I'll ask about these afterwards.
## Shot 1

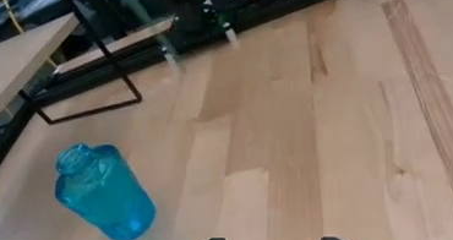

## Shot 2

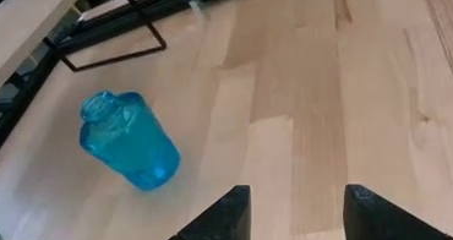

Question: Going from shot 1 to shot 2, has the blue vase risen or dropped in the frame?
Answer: risen

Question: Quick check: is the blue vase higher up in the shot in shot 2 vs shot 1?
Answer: yes

